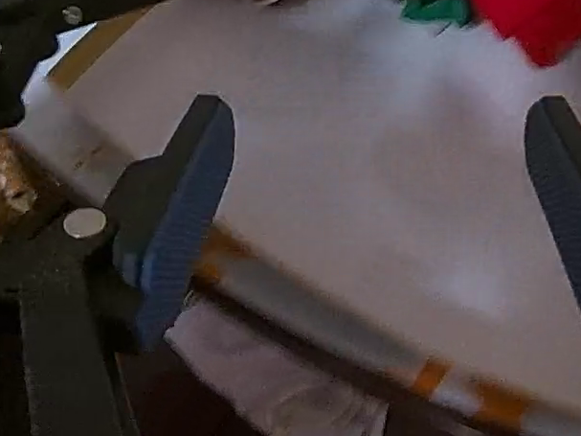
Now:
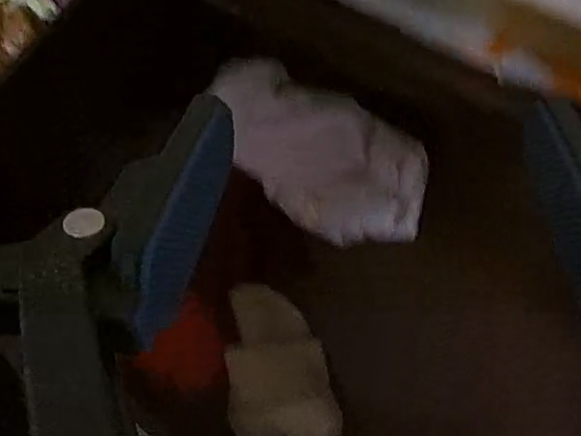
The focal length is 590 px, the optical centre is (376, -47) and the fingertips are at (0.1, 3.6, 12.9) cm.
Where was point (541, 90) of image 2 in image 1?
[471, 411]
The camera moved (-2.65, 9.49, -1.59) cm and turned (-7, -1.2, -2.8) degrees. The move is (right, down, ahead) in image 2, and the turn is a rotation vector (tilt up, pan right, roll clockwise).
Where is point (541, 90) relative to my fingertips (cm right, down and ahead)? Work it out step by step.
Same point in image 1: (471, 411)
Lens distortion: too large to triangulate
Depth by eye ≈ 19.4 cm
Right of the camera ≈ 5.7 cm
Down from the camera ≈ 4.7 cm
From the fingertips = (right, down, depth) - fingertips = (5.7, 4.7, 19.4) - (0.1, 3.6, 12.9) = (5.6, 1.1, 6.5) cm
Is that point where the fingertips would close? no
